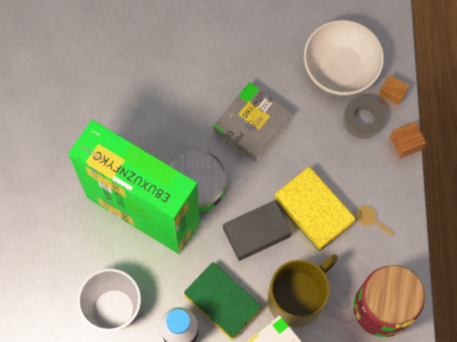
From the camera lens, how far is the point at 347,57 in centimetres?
164.6

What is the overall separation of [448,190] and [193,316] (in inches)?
49.56

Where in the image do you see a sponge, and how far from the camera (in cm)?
(314, 208), 155.3 cm

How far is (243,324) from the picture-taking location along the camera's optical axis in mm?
1507

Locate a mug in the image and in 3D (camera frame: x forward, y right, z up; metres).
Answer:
(300, 291), at (1.546, 0.100, -0.168)

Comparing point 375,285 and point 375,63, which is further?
point 375,63

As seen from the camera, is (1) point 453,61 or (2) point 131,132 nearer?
(2) point 131,132

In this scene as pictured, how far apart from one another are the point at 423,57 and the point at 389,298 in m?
1.32

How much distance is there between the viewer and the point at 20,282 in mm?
1548

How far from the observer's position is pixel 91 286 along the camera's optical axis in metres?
1.49

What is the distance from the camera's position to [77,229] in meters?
1.57

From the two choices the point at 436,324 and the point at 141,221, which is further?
the point at 436,324

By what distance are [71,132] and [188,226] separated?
0.816ft

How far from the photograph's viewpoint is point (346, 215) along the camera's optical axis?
1550 mm

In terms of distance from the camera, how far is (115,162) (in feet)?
4.50

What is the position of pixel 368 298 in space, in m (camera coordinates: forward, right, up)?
(1.433, 0.181, -0.165)

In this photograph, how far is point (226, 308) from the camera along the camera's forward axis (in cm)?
151.3

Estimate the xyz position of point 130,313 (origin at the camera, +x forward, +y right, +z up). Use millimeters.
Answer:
(1534, -136, -199)

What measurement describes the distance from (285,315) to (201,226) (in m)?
0.20
